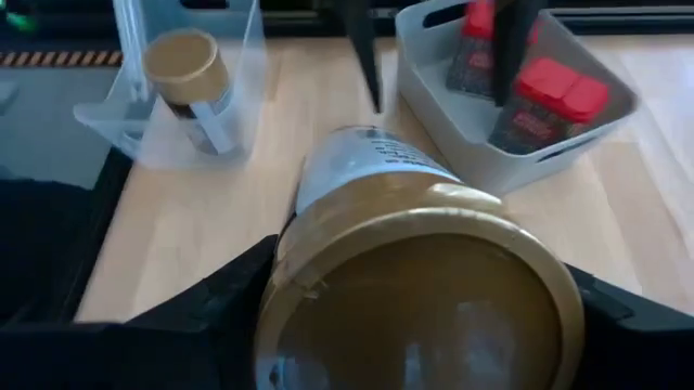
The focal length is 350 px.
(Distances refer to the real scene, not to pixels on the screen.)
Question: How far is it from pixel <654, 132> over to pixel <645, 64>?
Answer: 4.3 inches.

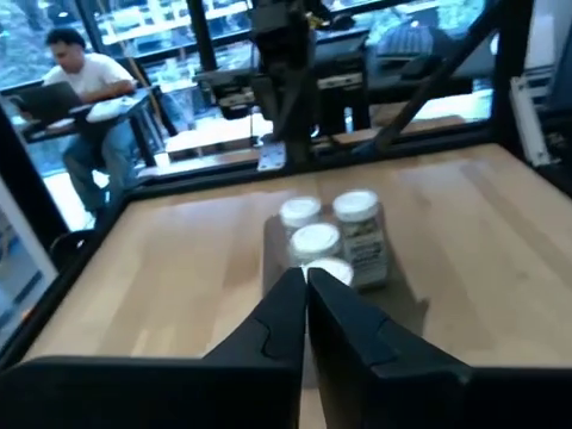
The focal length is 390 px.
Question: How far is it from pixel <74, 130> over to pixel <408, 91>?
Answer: 64.9 inches.

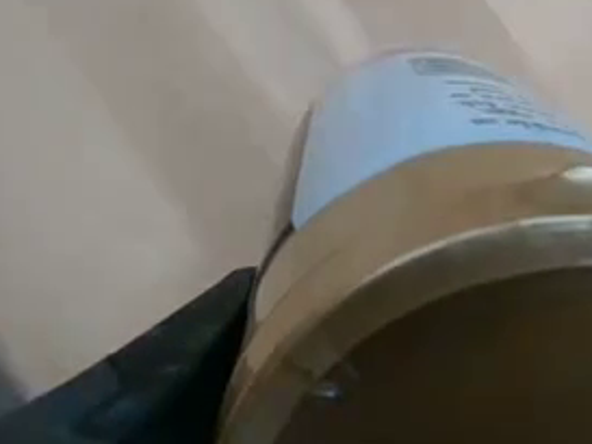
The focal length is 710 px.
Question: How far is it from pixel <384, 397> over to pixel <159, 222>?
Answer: 8.4 inches.

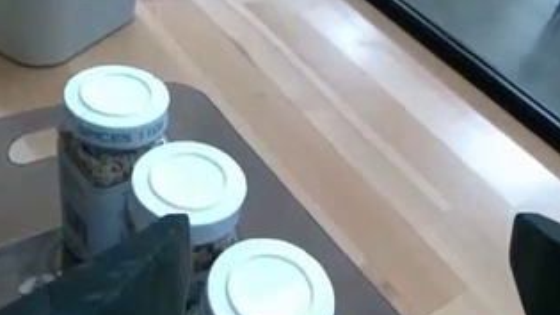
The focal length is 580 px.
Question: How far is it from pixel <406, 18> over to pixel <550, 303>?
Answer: 21.1 inches.

